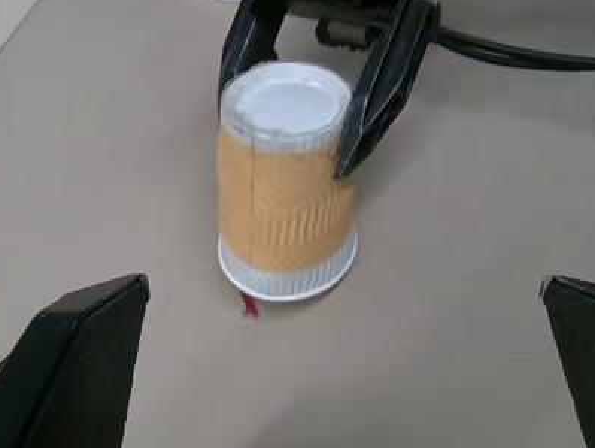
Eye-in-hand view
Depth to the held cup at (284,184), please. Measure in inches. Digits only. 9.4
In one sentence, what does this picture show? A black robotic gripper holds an upside-down white paper cup with a tan ribbed sleeve over a plain grey surface, with a small red item by its rim and another gripper's dark fingers at the edges.
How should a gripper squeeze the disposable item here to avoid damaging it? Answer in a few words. Gently, to avoid crushing it
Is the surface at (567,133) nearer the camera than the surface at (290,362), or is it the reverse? surface at (290,362)
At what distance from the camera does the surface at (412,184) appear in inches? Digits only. 12.7
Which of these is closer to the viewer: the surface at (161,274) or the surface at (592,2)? surface at (161,274)
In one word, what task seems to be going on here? Lifting
